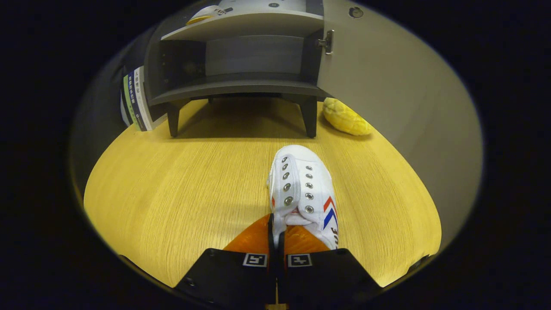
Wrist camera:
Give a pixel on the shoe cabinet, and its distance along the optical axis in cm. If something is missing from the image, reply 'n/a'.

241,82, 21.7 cm

